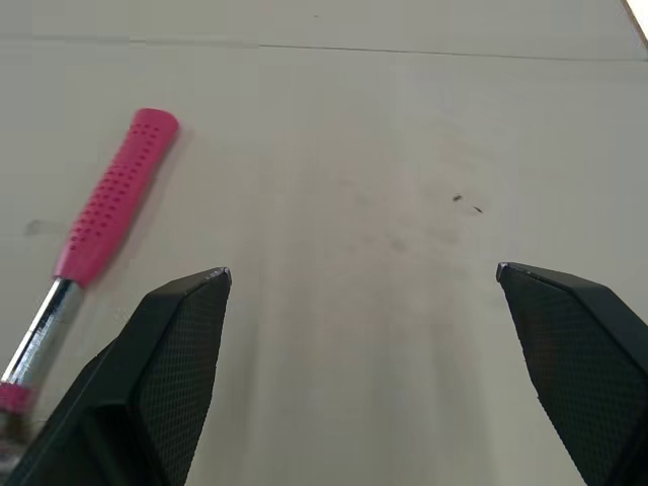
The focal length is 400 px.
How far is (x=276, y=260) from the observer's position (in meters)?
0.18

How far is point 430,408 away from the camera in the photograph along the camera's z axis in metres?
0.14

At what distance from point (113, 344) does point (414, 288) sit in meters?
0.13

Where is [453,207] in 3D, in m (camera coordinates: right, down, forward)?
(0.063, -0.018, 0.197)

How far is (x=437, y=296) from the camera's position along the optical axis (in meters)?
0.17

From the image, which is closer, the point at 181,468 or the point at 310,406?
the point at 181,468

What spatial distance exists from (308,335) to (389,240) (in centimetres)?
5.9

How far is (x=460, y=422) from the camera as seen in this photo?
142mm

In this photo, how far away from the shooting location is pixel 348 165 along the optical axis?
8.29 inches

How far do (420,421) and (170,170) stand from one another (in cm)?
16.7

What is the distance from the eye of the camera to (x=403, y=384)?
15.1 cm

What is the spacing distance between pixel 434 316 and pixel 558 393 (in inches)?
3.53

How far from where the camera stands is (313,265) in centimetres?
17.9

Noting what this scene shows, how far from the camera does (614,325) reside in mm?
65

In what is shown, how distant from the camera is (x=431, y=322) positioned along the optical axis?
0.541ft

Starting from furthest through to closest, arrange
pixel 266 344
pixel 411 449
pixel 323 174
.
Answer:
pixel 323 174
pixel 266 344
pixel 411 449

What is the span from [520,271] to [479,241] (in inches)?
3.84

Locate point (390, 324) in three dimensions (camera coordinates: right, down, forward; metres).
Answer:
(0.027, 0.034, 0.165)

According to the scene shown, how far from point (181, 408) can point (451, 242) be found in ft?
0.48

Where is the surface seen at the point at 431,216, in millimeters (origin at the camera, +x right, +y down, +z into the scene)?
(52, -13, 194)

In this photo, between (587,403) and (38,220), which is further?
(38,220)

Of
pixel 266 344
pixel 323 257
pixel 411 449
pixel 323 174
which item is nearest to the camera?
pixel 411 449

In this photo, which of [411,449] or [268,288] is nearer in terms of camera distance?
[411,449]
